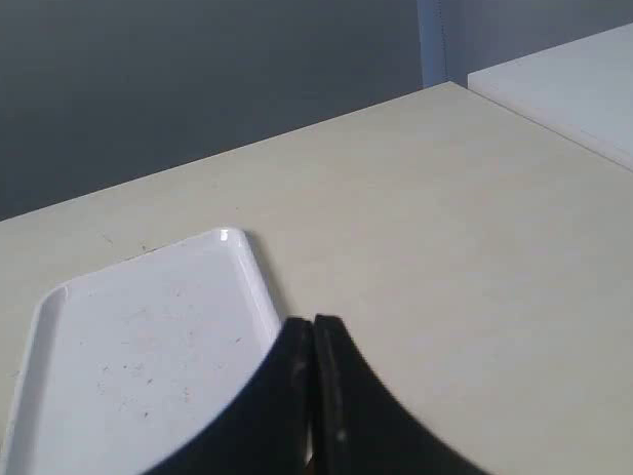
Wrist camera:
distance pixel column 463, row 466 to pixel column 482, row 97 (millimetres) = 648
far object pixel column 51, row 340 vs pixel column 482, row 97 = pixel column 482, row 97
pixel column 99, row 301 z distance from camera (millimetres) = 456
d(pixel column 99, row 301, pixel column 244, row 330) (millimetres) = 157
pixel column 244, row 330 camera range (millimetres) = 385
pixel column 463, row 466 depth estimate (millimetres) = 64
